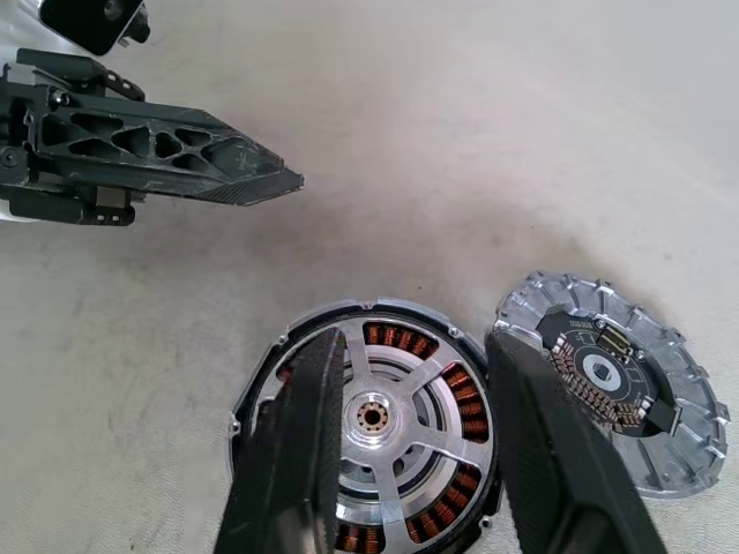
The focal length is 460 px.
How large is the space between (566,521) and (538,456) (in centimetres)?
1.0

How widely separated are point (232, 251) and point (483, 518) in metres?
0.161

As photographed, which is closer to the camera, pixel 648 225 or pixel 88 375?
pixel 88 375

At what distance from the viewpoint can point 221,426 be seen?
0.172 meters

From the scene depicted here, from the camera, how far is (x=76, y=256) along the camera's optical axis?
0.738ft

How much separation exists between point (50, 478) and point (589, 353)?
8.19 inches

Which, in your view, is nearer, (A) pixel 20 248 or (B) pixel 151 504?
(B) pixel 151 504

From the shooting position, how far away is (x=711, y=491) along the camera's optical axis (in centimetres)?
16.1

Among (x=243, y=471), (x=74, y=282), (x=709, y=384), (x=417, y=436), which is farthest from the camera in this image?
(x=74, y=282)

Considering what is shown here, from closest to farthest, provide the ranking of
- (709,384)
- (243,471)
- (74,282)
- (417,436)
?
(243,471) → (417,436) → (709,384) → (74,282)

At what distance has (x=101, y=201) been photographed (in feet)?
0.540

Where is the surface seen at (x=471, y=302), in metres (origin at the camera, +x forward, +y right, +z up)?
(0.207, 0.048, -0.013)

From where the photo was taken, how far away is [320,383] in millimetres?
79

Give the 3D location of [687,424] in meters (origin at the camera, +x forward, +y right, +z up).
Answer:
(0.165, 0.118, -0.055)

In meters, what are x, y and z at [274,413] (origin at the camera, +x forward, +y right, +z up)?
(0.074, -0.015, -0.023)

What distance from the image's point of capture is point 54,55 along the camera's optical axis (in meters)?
0.152

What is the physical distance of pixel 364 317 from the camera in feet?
0.548

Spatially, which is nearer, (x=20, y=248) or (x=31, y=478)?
(x=31, y=478)

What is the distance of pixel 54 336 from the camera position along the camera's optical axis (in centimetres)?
19.7

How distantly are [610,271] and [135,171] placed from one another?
207mm

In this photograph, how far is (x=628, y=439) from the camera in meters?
0.154

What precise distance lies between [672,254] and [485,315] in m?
0.104

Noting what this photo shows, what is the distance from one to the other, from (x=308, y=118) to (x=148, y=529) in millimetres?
241
